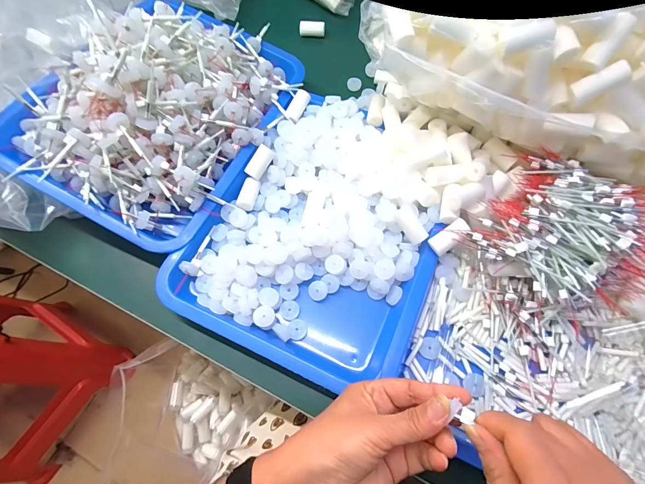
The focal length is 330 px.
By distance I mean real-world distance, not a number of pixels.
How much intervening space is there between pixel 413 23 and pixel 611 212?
254mm

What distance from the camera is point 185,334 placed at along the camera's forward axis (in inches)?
14.04

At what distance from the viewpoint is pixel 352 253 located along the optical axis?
359 mm

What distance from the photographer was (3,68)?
1.303 ft

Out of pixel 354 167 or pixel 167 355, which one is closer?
pixel 354 167

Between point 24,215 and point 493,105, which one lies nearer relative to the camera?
point 493,105

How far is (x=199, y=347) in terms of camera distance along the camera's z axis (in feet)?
1.142

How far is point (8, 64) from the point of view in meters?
0.399

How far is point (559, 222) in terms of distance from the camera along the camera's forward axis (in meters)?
0.311

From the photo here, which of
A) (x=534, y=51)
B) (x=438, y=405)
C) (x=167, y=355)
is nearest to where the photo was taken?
(x=438, y=405)

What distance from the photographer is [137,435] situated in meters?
0.504

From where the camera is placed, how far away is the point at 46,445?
84.7 centimetres

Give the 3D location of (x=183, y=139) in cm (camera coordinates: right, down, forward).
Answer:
(-15.2, -11.2, 36.1)

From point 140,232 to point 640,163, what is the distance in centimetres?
51.5

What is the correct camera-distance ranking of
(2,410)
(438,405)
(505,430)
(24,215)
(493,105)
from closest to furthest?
(505,430) → (438,405) → (493,105) → (24,215) → (2,410)

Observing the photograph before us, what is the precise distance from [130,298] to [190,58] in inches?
11.51

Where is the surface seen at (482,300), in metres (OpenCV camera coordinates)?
(0.166, 0.061, 0.344)

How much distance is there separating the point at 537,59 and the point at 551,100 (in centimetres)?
4.5

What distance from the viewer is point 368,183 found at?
0.384m

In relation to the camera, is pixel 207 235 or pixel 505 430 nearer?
pixel 505 430

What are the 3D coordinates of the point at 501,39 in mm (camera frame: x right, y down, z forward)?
(155, -175, 287)

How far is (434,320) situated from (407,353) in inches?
1.77

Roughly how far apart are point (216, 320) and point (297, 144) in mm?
228
